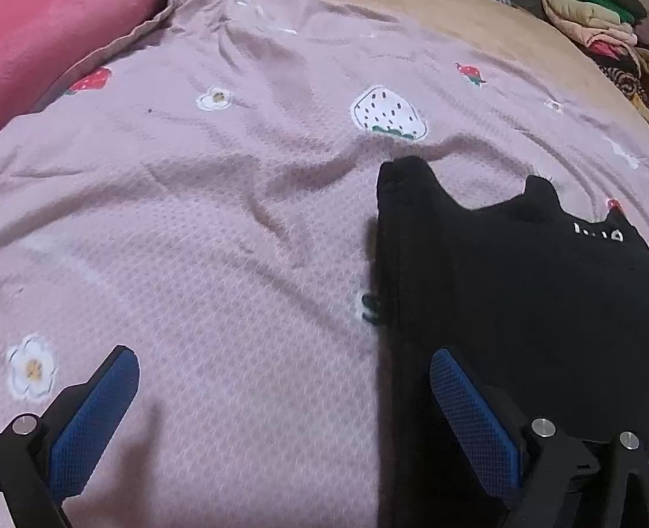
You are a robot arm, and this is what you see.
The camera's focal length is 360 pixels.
Q: the depth at the point at (481, 313)?
Options: 9.8 cm | 16.7 cm | 48.7 cm | 28.5 cm
A: 16.7 cm
Q: farther from camera: the point at (311, 227) or the point at (329, 438)?
Options: the point at (311, 227) | the point at (329, 438)
A: the point at (311, 227)
Q: Is the point at (470, 258) more distant from the camera than 44 cm?
Options: No | Yes
A: No
Q: The point at (502, 210) or the point at (256, 156): which one is nearer the camera?
Options: the point at (256, 156) | the point at (502, 210)
A: the point at (256, 156)
